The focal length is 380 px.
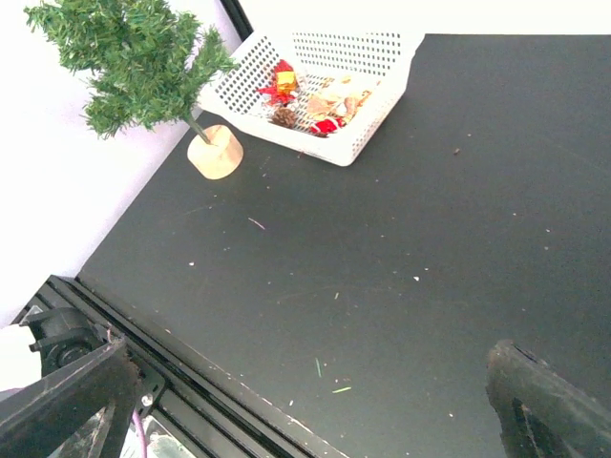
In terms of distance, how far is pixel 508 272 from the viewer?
17.43 inches

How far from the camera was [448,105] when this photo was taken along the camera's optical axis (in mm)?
605

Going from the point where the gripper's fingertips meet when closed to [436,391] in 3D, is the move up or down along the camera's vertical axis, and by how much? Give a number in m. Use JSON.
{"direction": "down", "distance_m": 0.144}

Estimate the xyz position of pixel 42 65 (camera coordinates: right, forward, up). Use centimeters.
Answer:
(-45.0, 64.1, 28.7)

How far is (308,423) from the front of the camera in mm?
439

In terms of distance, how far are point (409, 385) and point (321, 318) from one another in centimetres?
13.7

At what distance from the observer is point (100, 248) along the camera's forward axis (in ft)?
2.436

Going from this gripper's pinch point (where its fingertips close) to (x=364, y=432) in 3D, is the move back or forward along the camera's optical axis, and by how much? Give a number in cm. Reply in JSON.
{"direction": "forward", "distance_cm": 31.8}

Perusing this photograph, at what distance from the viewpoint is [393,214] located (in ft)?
1.771

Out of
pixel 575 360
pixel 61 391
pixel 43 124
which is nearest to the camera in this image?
pixel 61 391

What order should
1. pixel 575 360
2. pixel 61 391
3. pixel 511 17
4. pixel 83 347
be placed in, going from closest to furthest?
pixel 61 391, pixel 575 360, pixel 83 347, pixel 511 17

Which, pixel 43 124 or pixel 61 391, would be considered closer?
pixel 61 391

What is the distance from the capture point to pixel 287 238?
0.587 m

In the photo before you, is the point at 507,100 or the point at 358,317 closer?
the point at 358,317

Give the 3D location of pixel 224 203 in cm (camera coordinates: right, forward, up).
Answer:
(-13.9, 67.6, 4.8)

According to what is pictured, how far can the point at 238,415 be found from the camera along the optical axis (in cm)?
48.8

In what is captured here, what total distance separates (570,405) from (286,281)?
0.489 m

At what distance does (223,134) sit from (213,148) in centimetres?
3.4

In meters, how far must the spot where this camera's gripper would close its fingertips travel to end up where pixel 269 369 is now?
0.423

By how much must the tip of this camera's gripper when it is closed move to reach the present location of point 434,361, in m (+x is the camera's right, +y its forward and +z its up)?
(0.149, 0.329, -0.116)

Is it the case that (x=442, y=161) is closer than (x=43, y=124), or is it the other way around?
(x=442, y=161)

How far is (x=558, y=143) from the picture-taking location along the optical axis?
1.648ft

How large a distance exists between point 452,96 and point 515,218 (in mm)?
249

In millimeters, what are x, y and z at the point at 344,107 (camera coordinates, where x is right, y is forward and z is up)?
(74, 648, 213)

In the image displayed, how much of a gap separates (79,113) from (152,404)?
0.550 meters

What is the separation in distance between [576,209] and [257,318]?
43.4 centimetres

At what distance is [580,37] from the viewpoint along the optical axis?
57.7cm
